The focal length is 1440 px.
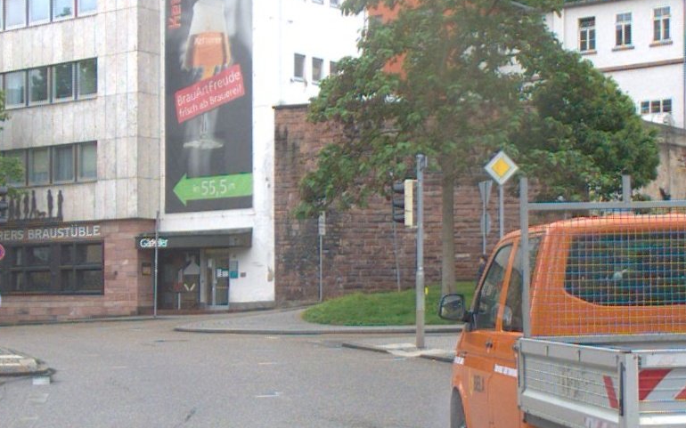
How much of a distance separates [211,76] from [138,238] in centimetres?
689

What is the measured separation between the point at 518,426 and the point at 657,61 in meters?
63.3

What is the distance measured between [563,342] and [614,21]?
216 ft

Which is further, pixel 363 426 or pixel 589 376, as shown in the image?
pixel 363 426

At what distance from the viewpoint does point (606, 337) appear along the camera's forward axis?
8.18 m

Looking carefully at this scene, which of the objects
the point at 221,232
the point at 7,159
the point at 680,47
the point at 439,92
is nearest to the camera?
the point at 439,92

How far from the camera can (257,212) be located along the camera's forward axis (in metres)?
56.0

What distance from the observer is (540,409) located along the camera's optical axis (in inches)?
332

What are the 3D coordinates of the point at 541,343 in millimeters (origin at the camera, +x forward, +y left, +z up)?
(8275, -1139, -707)

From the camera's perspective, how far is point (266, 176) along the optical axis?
5585cm

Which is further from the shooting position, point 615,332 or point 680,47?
point 680,47

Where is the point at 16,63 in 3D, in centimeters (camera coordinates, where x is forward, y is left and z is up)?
(6309, 1430, 627)

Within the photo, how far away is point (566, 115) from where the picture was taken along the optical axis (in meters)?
43.2

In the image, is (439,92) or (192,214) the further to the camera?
(192,214)

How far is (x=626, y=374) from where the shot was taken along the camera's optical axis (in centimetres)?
659

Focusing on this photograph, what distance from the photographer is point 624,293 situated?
824cm

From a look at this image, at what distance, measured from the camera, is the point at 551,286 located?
26.9 ft

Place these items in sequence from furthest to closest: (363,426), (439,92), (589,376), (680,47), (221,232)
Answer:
(680,47)
(221,232)
(439,92)
(363,426)
(589,376)

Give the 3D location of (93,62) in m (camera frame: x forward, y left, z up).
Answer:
(61.74, 10.66, 6.18)

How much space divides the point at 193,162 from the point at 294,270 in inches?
269

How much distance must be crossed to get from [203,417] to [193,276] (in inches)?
1643

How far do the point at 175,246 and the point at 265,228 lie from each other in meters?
4.55

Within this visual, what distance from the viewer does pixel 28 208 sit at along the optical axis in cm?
6206
